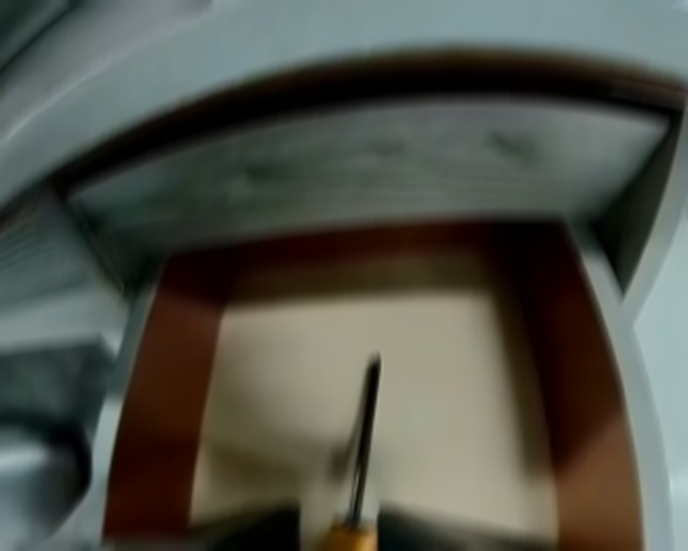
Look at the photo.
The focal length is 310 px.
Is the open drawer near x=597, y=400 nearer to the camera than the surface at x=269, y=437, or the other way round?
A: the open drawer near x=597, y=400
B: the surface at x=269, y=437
A: the open drawer near x=597, y=400
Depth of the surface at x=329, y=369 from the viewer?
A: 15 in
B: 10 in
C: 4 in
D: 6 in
D: 6 in
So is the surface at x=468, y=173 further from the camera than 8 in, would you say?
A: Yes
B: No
B: No
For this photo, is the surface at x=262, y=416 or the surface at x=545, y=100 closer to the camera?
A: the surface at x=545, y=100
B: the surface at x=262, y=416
A: the surface at x=545, y=100
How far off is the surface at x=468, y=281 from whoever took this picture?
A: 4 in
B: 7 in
B: 7 in
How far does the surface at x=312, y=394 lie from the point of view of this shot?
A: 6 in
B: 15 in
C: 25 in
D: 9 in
A: 6 in
